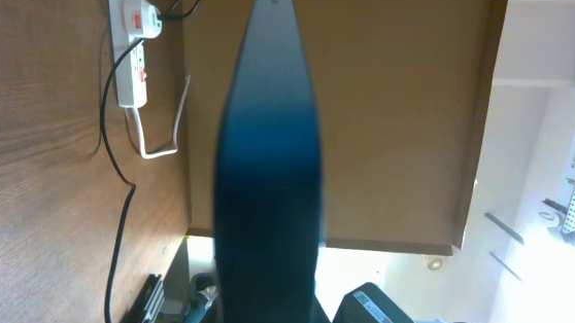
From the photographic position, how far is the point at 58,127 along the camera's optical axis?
0.347 m

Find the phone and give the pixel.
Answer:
(268, 162)

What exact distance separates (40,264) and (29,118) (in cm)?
14.6

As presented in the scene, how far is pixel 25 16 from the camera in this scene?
0.296m

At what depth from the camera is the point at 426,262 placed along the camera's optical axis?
8.772 feet

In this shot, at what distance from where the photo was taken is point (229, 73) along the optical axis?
0.863 meters

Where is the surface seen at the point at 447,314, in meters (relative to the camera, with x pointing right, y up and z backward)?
(1.320, -1.265, -2.798)

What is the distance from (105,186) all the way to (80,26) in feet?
0.682

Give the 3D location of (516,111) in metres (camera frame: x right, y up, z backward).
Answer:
(1.551, 0.339, -2.315)

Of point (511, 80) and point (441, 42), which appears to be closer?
point (441, 42)

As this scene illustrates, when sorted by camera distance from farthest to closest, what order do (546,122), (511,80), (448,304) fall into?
(448,304)
(546,122)
(511,80)

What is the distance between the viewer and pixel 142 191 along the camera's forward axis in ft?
1.937

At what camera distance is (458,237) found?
958mm

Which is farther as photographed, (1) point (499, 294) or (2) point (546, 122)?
(1) point (499, 294)

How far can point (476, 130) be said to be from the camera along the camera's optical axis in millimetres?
887

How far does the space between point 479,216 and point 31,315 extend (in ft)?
9.278

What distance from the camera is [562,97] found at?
2.174 m

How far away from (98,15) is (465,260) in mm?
2943
